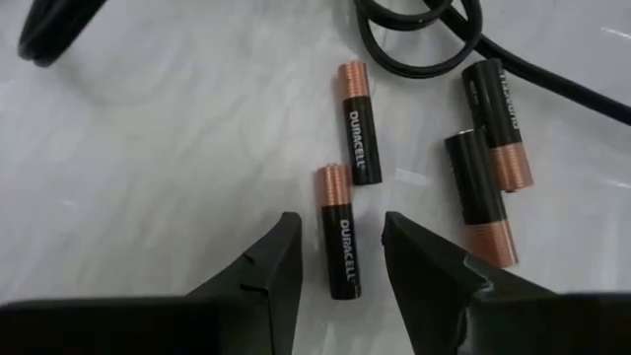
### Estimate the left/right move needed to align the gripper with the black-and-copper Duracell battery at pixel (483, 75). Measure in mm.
Compared with the fingertips, the black-and-copper Duracell battery at pixel (483, 75) sits off to the side by 51 millimetres right.

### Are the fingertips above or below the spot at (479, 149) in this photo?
The fingertips appear below the spot at (479, 149) in the photo.

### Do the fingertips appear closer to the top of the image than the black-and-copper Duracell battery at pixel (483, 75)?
No.

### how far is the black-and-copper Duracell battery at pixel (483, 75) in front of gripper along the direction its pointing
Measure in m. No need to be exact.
The remaining forward travel before the fingers are even with the black-and-copper Duracell battery at pixel (483, 75) is 0.03 metres.

